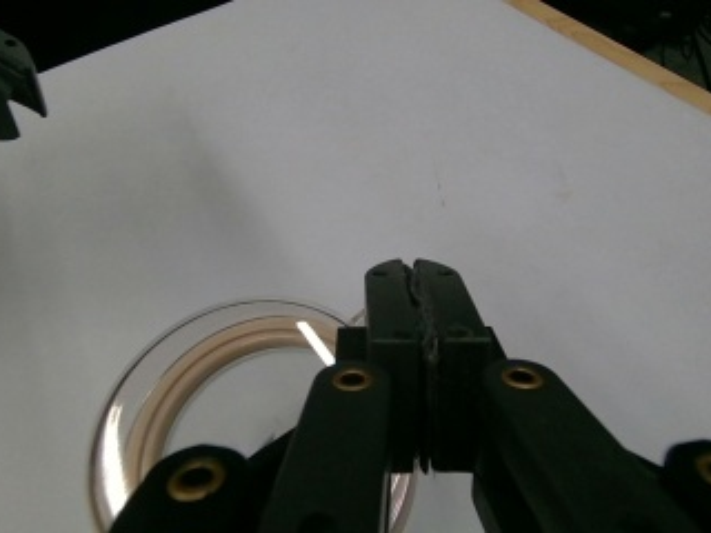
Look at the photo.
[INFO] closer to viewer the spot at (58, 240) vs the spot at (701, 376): The spot at (701, 376)
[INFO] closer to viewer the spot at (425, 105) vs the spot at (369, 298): The spot at (369, 298)
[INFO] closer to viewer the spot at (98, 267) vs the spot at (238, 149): The spot at (98, 267)
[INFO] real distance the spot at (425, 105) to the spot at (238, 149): 5.3 inches
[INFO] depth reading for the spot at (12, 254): 11.8 inches
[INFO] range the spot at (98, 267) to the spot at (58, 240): 1.5 inches
